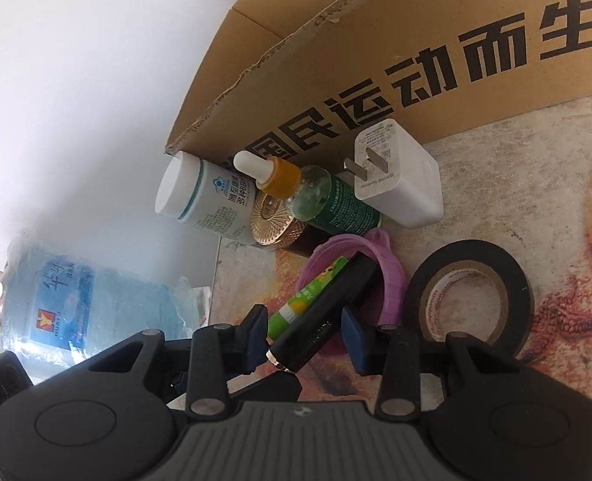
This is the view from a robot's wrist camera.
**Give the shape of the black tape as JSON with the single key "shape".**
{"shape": "ring"}

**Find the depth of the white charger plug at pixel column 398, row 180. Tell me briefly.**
Roughly 14.1 cm.

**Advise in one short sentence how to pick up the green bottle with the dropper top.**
Grip it gently by its body rather than squeezing the soft bulb on top.

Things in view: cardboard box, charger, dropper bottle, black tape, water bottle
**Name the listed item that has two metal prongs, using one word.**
Charger

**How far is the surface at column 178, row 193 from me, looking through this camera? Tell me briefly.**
That's 21.3 cm.

